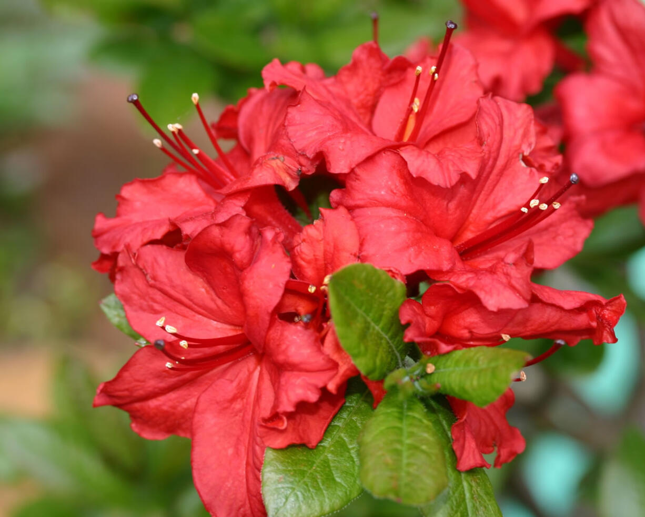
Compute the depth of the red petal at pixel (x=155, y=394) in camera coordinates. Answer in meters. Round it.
Around 0.20 m.

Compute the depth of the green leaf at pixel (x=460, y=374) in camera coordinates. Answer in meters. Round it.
Around 0.18 m.

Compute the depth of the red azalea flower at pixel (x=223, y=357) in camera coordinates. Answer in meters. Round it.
Around 0.20 m.

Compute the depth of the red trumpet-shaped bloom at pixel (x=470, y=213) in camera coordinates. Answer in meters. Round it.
Around 0.21 m.

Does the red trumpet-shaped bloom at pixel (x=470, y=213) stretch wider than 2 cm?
Yes.

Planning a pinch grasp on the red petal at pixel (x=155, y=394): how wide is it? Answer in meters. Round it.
Around 0.02 m.

